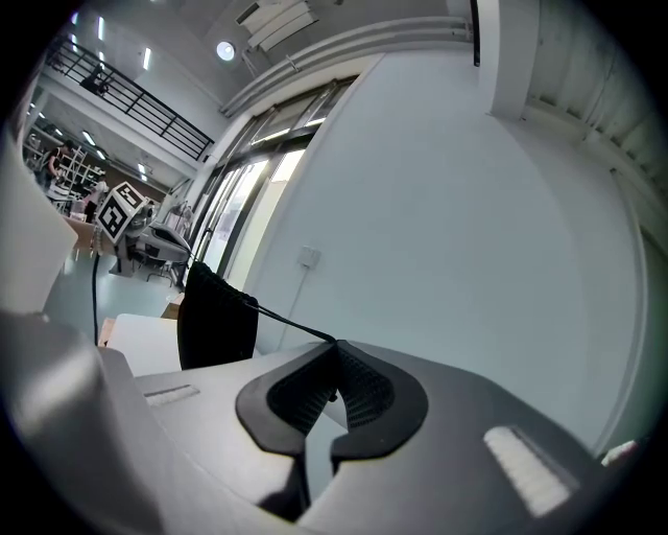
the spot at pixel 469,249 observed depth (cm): 45.6
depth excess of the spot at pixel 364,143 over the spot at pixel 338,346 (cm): 67.8
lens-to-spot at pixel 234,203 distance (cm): 193.0
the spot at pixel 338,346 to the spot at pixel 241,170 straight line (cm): 297.5
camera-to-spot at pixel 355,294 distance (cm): 59.7
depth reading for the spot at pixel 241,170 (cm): 214.0
